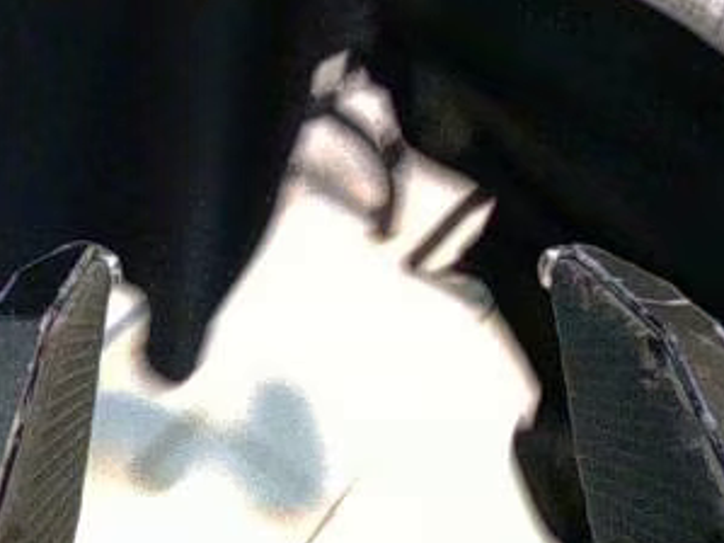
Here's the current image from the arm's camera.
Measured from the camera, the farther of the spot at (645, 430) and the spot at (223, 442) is the spot at (223, 442).
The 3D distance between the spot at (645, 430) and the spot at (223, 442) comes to 953 millimeters.
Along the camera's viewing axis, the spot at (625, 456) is 96 millimeters out.
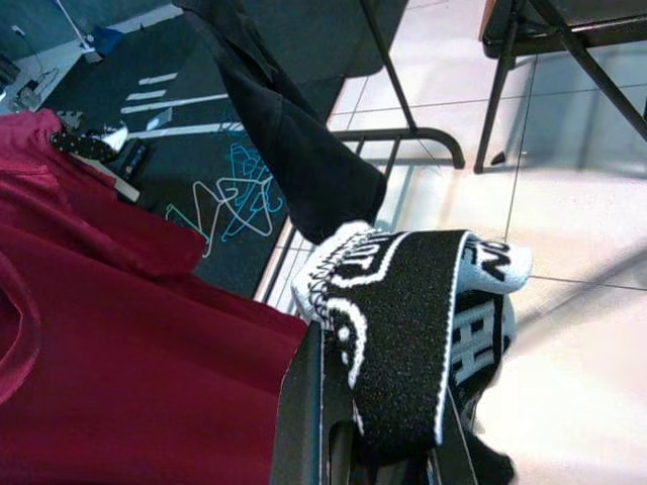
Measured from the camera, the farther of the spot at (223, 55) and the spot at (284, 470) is the spot at (223, 55).
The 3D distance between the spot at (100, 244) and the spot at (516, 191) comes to 953 millimeters.
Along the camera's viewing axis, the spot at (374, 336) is 68 millimeters out.
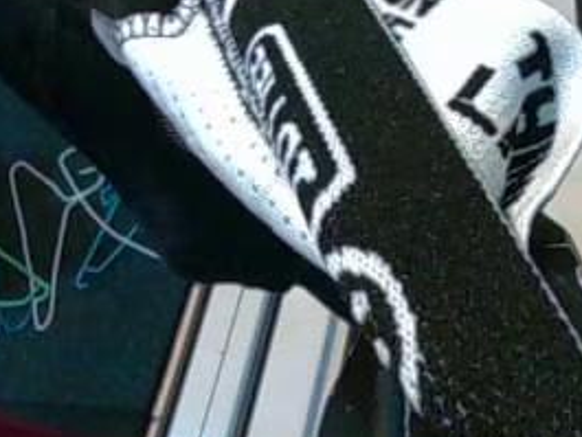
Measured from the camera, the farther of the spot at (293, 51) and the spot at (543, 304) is the spot at (293, 51).
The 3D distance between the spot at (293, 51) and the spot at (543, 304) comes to 43 millimeters.
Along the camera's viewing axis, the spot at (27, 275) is 1532 millimeters out.
